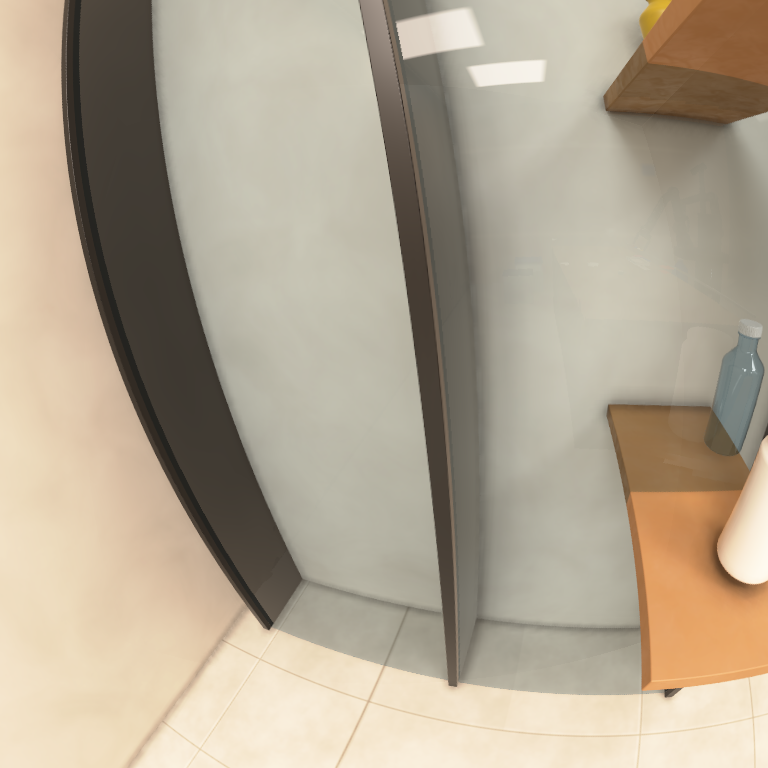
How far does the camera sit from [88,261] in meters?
0.657

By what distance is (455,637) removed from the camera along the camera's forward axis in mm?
786

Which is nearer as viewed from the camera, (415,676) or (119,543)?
(119,543)

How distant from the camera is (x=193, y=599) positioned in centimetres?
110.3

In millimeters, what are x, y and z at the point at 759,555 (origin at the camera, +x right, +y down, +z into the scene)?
(408, 186, 239)

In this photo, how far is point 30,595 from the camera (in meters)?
0.563

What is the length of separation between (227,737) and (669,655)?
1.354 meters

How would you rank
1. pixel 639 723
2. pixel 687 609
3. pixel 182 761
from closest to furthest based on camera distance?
pixel 687 609
pixel 639 723
pixel 182 761

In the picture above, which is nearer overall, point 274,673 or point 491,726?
point 491,726

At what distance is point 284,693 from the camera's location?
99.2 cm

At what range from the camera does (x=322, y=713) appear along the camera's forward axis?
0.920 metres

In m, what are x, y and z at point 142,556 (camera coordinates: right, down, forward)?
(-0.749, 0.535, 0.935)

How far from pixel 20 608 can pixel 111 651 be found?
13.67 inches

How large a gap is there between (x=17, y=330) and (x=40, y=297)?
10.3 cm

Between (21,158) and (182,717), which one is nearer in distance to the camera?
(21,158)

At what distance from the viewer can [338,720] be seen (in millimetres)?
894

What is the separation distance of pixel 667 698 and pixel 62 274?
216.7cm

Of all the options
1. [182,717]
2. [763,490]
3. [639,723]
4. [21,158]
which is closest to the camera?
[763,490]

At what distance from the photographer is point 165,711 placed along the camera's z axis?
86.0cm

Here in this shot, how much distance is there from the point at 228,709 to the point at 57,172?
1.748 m

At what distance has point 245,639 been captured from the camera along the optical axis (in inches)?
47.52

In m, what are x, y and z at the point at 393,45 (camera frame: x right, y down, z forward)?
(0.011, -0.386, 0.315)

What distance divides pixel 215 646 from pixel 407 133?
1.693 m
